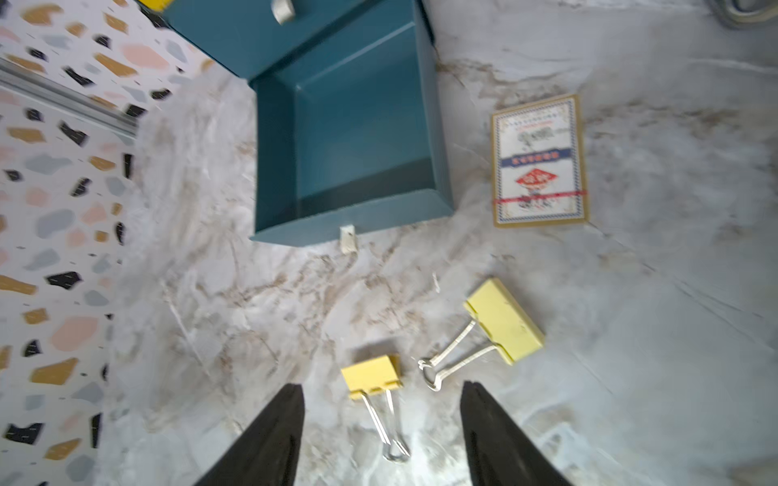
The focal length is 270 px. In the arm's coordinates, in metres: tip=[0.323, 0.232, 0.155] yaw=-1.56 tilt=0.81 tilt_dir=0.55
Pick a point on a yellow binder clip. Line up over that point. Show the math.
Yellow binder clip: at (514, 335)
Going straight down, the gripper lands at: (469, 344)
Gap right in the image ~ 0.034 m
Gap up in the image ~ 0.010 m
Image right, in the arm's axes = (cos(yaw), sin(yaw)) = (cos(-1.56), sin(-1.56)) = (0.011, -1.000)
Image up, in the arm's axes = (-sin(yaw), cos(yaw)) = (1.000, 0.011)
Move = gap right * image right + gap up * image up = 0.034 * (0.011, -1.000) + 0.010 * (1.000, 0.011) = (0.010, -0.034) m
Goal = tip + move = (0.323, 0.232) + (0.010, -0.034) = (0.333, 0.198) m
Distance to move = sqrt(0.010**2 + (-0.034)**2) = 0.035 m
Lined up already (within 0.02 m)? 0.035 >= 0.02, so no
